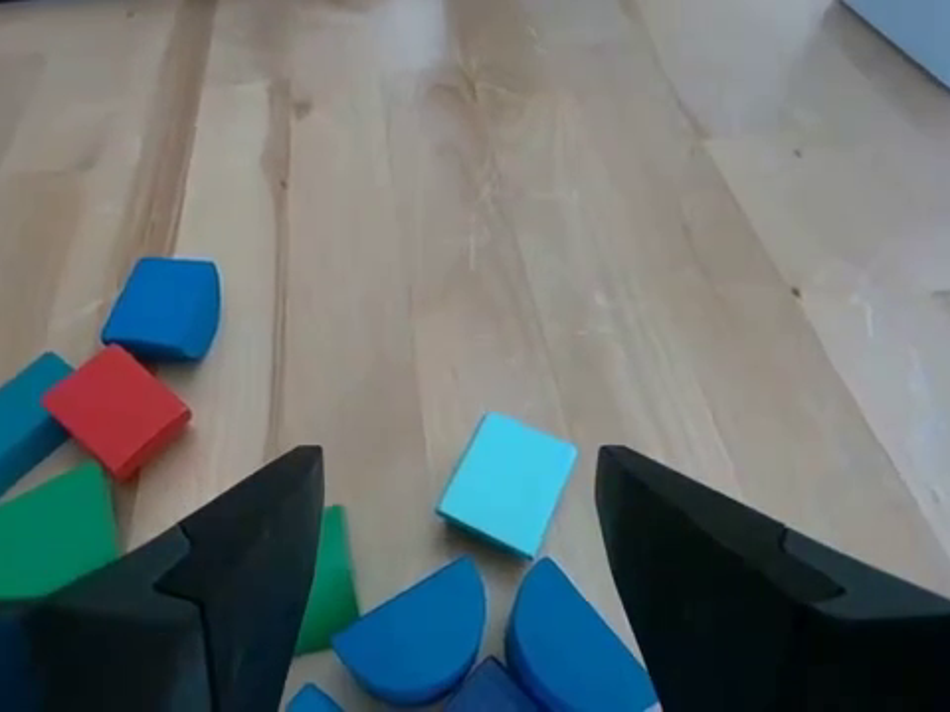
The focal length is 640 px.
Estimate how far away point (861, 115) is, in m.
0.29
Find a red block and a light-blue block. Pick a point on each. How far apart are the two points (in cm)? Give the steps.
Red block: at (115, 408), depth ≈ 20.0 cm
Light-blue block: at (499, 501), depth ≈ 17.9 cm
Gap in the image plane ≈ 11.9 cm
Depth gap = 20.0 - 17.9 = 2.1 cm
Distance = √(gap in the image plane² + depth gap²) = √(11.9² + 2.1²) = 12.1 cm
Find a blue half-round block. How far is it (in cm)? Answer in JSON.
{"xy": [406, 649], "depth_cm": 14.7}
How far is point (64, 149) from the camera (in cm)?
31.2
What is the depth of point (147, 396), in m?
0.20
